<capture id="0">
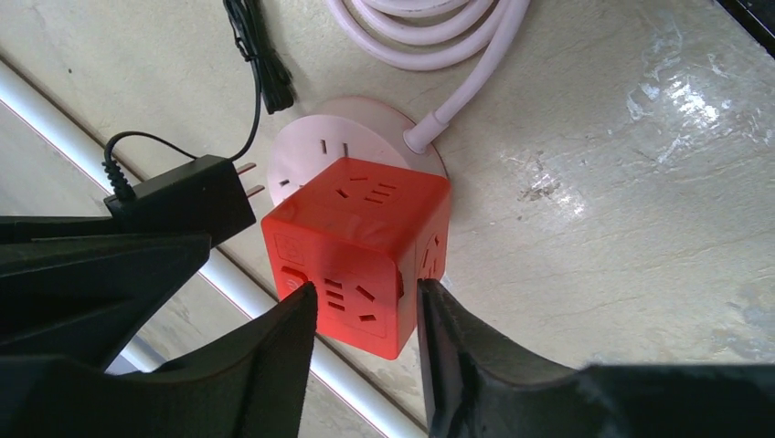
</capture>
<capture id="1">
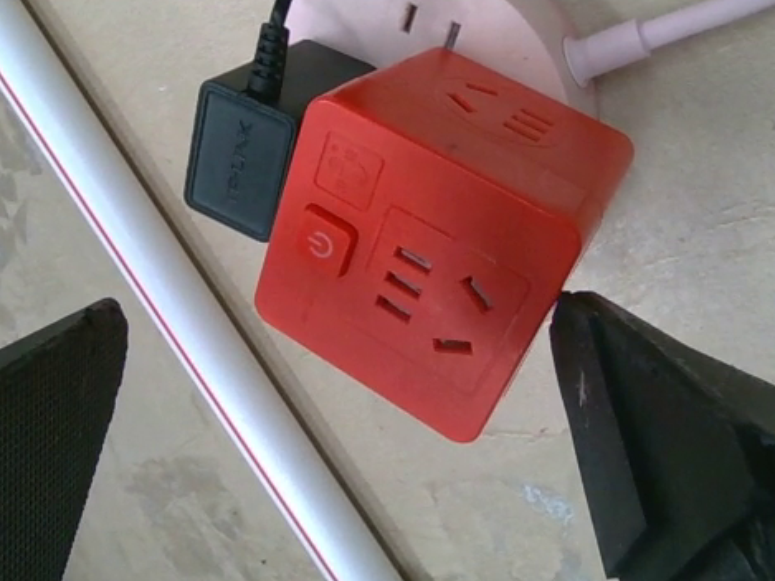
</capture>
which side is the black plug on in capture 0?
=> Left
